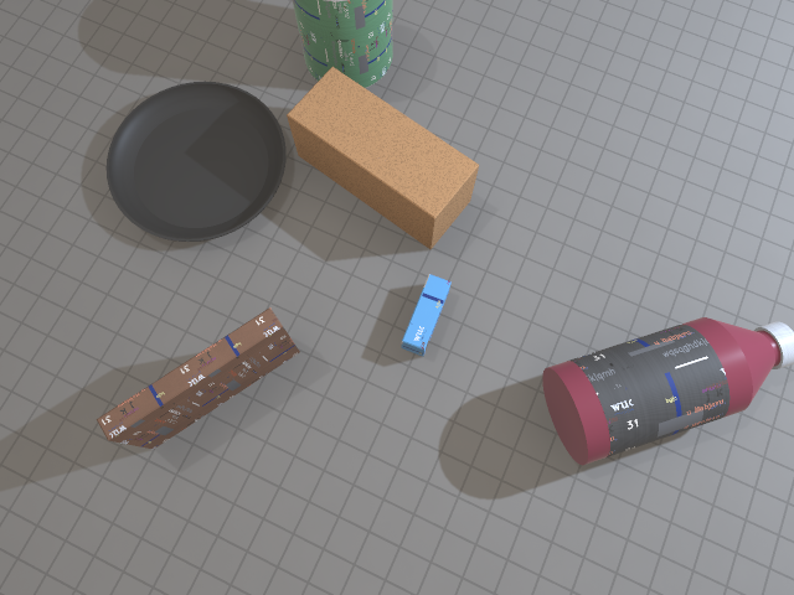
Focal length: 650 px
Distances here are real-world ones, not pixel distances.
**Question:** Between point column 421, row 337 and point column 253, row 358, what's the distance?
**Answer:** 0.115 metres

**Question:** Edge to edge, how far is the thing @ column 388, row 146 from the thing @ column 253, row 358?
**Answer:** 0.117 metres

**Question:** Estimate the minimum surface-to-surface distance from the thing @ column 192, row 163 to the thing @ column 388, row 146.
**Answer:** 0.008 metres

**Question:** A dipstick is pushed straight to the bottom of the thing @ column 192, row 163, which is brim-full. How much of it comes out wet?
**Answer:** 0.013 metres

